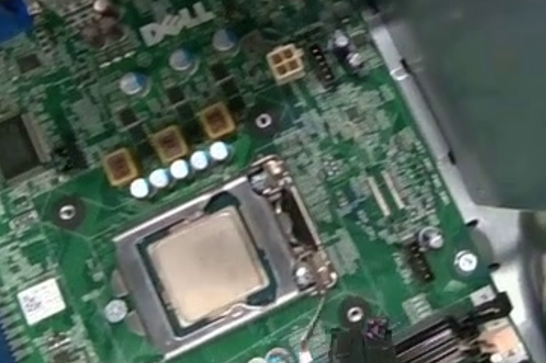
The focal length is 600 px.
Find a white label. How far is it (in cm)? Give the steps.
Position in the image: (41, 301)
Opposite edges: (23, 310), (60, 293)
Apparent size = sqrt((60 - 23)**2 + (310 - 293)**2) = 41 px
Actual size ~ 1.4 cm
Distance = focal length * actual size / apparent size = 600 * 1.4 / 41 = 20.5 cm
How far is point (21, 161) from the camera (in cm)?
20.6
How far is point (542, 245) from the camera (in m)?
0.22
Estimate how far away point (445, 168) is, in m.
0.22
